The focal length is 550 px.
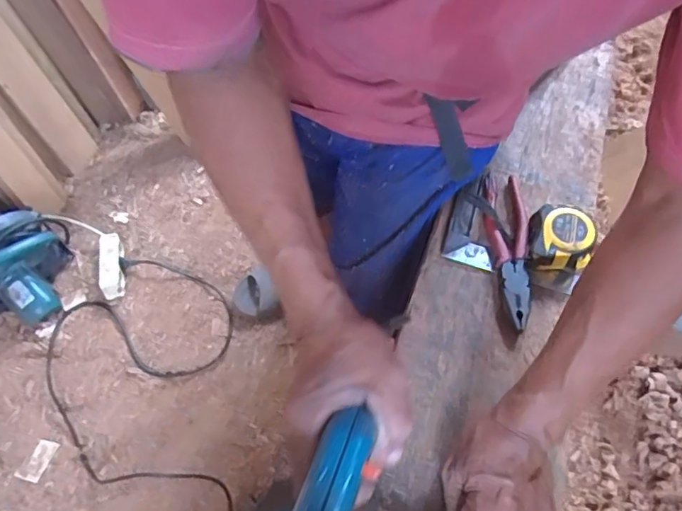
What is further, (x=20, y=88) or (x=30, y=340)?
(x=20, y=88)

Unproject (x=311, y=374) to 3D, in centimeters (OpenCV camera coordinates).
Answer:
(-1.9, 7.9, 36.7)

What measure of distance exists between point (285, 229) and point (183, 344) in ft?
2.861

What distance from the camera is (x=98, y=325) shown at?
1.212 meters

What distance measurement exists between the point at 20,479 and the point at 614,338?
1.077m

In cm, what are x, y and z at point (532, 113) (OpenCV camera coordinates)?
(24.4, -18.1, 69.2)

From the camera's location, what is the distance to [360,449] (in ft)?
1.073

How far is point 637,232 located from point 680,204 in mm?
33

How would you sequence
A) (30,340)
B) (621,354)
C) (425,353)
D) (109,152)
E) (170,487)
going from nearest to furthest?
(621,354) < (425,353) < (170,487) < (30,340) < (109,152)

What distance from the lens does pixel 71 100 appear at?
151.5 centimetres

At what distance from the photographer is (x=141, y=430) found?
3.595 ft

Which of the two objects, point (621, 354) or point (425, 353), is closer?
point (621, 354)

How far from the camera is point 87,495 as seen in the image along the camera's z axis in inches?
41.25

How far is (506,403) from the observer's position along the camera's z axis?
45.3cm

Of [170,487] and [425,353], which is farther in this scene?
[170,487]

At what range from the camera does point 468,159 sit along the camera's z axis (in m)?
0.591

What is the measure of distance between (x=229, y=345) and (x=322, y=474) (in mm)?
916

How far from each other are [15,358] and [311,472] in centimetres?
106.9

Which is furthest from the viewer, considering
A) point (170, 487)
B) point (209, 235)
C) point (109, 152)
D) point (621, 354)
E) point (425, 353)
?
point (109, 152)

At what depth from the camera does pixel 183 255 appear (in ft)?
4.300

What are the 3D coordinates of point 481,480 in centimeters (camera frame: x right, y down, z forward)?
(11.1, 17.8, 43.0)

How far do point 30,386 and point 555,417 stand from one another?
106.4cm

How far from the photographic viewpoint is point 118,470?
41.98 inches
